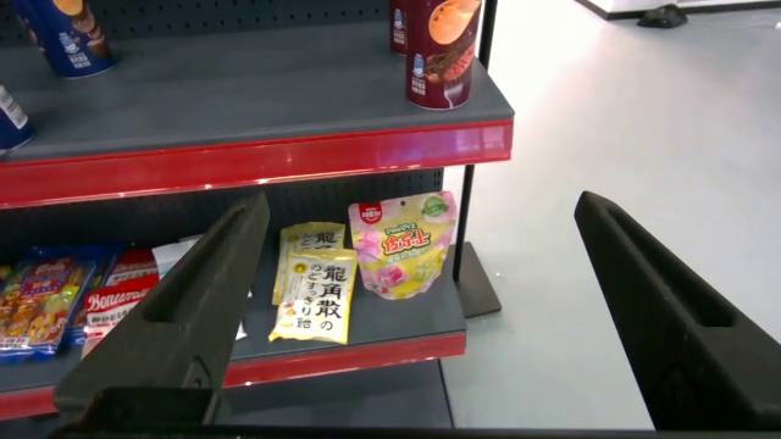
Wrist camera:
Pushing the maroon can at <443, 20> to the yellow packet moves it, in depth from the camera, farther
The vertical direction in the picture that takes the maroon can at <443, 20> to the yellow packet is down.
Sliding the yellow packet over to the blue can at <57, 20> would move it in the image in this vertical direction: up.
Which way the maroon can at <443, 20> moves to reach the yellow packet, left or right in the image: left.
Considering only the image's vertical axis, the way the grey shelf board at <288, 83> lies from the yellow packet is up.
toward the yellow packet, the camera-relative depth direction for the grey shelf board at <288, 83>: farther
Moving the blue can at <57, 20> over to the yellow packet requires a horizontal shift in the frame to the right.
Left/right direction to push the blue can at <57, 20> to the grey shelf board at <288, 83>: right.
